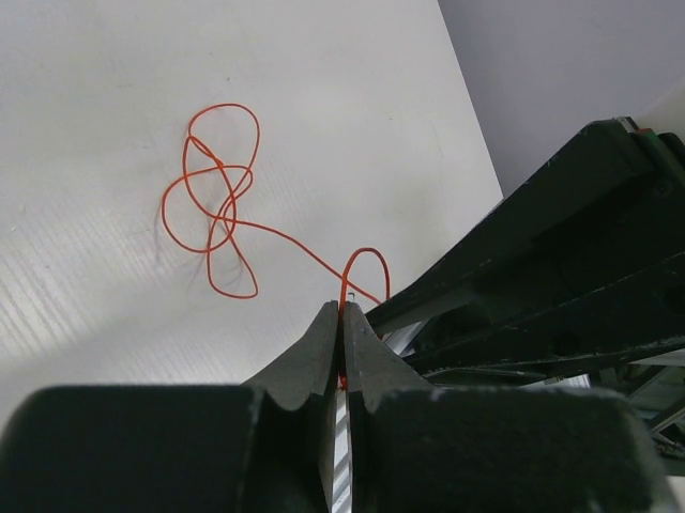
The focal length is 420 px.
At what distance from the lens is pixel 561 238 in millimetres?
135

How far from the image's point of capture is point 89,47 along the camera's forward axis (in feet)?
0.93

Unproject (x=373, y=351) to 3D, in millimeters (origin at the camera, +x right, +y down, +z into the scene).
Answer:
(10, 20, 97)

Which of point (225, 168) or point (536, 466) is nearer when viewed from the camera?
point (536, 466)

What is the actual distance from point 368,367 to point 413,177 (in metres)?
0.45

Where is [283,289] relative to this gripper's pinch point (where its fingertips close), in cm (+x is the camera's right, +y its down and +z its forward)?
(-3.9, 0.2, 21.4)

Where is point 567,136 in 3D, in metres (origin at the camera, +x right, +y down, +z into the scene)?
(0.372, -0.204, 0.637)

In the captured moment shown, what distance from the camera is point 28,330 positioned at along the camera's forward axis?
0.794 feet

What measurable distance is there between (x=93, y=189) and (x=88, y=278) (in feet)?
0.19

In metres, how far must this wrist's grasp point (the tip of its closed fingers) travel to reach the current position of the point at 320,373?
0.07

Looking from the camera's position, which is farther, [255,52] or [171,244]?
[255,52]

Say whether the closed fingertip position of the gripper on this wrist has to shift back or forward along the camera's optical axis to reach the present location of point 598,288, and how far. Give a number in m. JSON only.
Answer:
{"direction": "back", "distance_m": 0.019}

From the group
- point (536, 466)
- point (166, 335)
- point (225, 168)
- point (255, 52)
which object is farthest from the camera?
point (255, 52)

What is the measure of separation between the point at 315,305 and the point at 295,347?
0.936ft

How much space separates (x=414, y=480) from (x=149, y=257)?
0.963ft

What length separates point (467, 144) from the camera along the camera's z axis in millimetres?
615

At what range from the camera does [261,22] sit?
0.38 metres

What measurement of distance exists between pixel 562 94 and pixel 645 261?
618mm

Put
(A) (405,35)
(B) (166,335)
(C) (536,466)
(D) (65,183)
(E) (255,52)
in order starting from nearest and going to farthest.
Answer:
(C) (536,466)
(D) (65,183)
(B) (166,335)
(E) (255,52)
(A) (405,35)

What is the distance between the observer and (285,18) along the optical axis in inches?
15.87

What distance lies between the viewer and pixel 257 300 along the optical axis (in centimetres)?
34.5

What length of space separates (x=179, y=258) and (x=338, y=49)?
0.29m

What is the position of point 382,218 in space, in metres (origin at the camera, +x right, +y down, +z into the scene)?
(0.058, -0.054, 0.464)

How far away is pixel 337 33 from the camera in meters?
0.45

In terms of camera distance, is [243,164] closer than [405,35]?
Yes

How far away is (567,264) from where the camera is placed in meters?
0.14

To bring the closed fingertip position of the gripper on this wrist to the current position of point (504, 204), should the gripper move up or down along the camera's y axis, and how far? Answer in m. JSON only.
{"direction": "up", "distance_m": 0.039}
